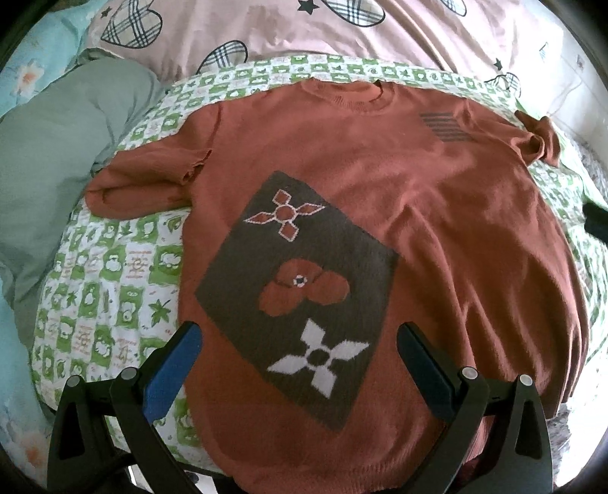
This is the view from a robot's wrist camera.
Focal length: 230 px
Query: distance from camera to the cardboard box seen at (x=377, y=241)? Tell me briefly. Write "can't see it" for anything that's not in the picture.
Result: can't see it
Query: Which object has the greater depth, the point at (x=427, y=300) or the point at (x=425, y=221)? Tell me briefly.
Result: The point at (x=425, y=221) is further.
Query: Where in the image can you see a green-and-white checked sheet? Write "can't see it" for anything that's not in the picture.
Result: (x=113, y=288)
Query: Between the point at (x=242, y=351) and the point at (x=231, y=87), how far is it? Tell me briefly.
Result: Best guess: 503 mm.
